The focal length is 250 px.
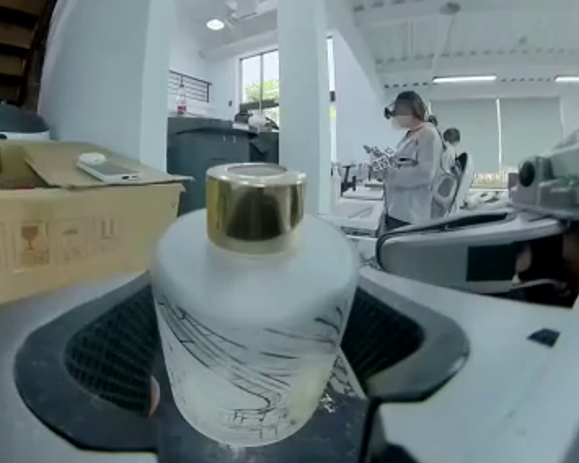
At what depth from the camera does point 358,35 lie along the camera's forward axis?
7.754 ft

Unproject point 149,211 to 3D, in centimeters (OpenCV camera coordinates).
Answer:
(-25.2, -2.6, 40.5)

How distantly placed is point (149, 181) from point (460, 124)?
6.298 metres

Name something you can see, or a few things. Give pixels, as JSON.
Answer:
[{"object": "bottle", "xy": [253, 302]}]

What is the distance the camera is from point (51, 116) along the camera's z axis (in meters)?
0.993

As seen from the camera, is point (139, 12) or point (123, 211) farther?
point (139, 12)

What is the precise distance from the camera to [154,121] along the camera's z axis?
576 millimetres

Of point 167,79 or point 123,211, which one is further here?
point 167,79

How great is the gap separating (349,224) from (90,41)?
5.578 feet

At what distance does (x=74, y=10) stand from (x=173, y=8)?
1054 mm

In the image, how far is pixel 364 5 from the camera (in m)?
2.026

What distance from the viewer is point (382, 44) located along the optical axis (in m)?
3.059

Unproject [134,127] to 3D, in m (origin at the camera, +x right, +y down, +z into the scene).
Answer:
(-0.436, -0.274, 0.561)

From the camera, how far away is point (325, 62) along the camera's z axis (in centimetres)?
118.8

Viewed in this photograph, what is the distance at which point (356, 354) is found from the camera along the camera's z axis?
0.294 ft

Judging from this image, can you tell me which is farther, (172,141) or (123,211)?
(172,141)

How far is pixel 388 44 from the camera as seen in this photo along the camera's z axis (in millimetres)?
3048

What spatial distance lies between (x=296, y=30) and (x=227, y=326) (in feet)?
4.942
